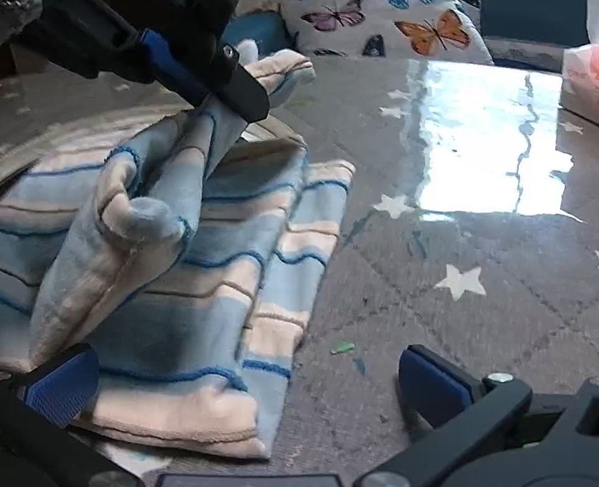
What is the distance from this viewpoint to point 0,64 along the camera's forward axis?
2.392 meters

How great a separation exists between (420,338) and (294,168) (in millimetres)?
122

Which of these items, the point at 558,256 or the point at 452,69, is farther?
the point at 452,69

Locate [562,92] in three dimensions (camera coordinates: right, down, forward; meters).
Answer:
(0.244, -0.135, 0.362)

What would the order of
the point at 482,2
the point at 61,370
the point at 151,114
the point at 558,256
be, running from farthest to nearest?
1. the point at 482,2
2. the point at 151,114
3. the point at 558,256
4. the point at 61,370

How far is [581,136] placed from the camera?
31.9cm

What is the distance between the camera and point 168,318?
173 millimetres

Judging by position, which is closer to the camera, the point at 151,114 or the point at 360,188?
the point at 360,188

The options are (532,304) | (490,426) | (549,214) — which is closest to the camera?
(490,426)

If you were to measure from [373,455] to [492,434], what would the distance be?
7.3 centimetres

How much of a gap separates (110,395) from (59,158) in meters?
0.205

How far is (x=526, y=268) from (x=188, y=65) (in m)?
0.172

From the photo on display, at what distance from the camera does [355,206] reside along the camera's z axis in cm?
25.7

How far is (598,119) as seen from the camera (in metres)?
0.332

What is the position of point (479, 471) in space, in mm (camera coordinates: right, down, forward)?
(27, 33, 58)

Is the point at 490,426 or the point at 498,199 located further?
the point at 498,199

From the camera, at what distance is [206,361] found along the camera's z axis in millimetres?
158

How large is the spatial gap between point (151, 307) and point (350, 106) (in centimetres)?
27.3

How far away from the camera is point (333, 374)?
166 mm

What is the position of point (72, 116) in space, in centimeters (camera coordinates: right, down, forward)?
(-24.3, -13.9, 44.8)

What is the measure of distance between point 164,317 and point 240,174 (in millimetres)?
111

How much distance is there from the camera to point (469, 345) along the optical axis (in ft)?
0.561

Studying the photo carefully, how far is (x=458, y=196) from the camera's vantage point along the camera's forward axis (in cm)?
25.9
